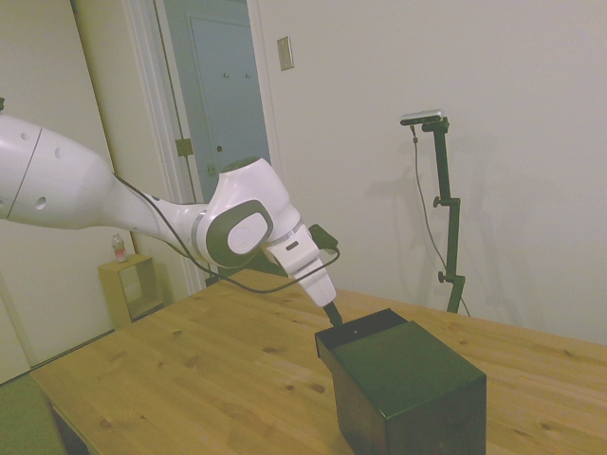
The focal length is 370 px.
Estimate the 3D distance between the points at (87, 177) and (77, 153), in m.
0.03
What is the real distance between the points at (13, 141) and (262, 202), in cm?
30.4
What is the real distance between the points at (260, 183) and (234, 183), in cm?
3.9
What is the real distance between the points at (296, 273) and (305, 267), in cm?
1.7
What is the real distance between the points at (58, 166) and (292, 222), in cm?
32.7
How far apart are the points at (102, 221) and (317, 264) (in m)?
0.31
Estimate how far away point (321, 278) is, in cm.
58.6
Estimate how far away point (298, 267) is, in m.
0.58
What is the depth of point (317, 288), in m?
0.59
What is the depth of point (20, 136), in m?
0.37
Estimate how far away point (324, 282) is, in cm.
58.9
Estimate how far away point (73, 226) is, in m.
0.43
